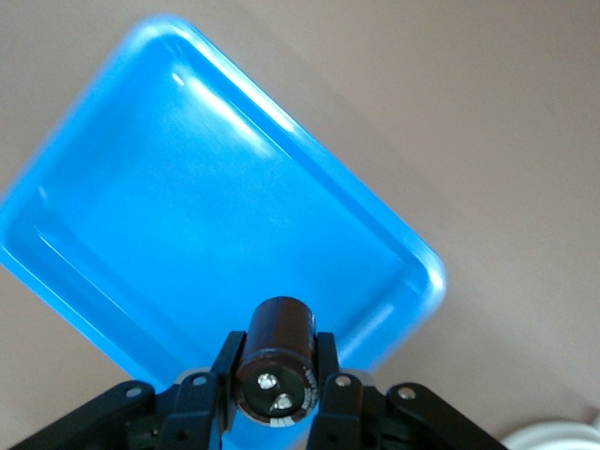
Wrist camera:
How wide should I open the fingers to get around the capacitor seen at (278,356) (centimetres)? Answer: Roughly 2.6 centimetres
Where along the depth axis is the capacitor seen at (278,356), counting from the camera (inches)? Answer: Roughly 4.9 inches
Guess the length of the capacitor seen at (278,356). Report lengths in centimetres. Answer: Roughly 5.3 centimetres
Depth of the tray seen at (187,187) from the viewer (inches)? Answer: Roughly 13.0 inches
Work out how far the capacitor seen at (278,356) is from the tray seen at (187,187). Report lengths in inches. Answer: Roughly 9.5 inches
